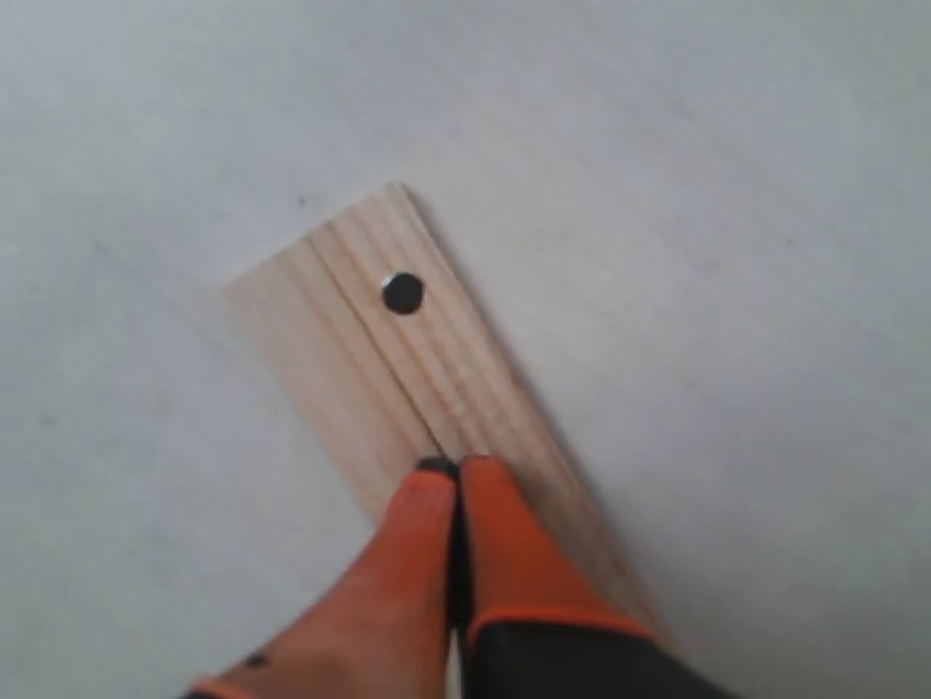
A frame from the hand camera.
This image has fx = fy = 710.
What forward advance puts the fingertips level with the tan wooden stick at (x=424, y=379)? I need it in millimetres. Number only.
15
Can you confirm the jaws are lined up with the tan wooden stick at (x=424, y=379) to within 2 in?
yes
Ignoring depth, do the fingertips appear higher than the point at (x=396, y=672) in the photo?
yes
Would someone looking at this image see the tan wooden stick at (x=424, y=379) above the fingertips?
yes
